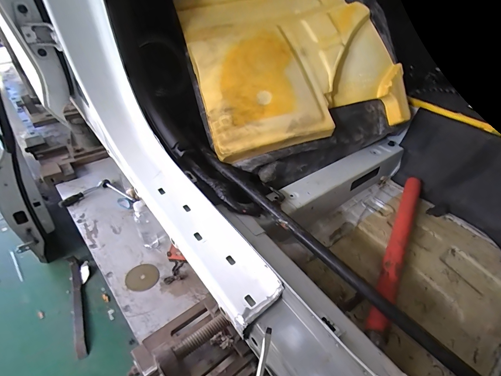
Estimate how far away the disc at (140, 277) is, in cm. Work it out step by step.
Endpoints: (124, 277), (159, 277)
Actual span ≈ 11.5 cm
Span in pixels = 159 − 124 = 35 px
Focal length ≈ 290 px
Distance = focal length × actual span / span in pixels = 290 × 11.5 / 35 = 95.3 cm
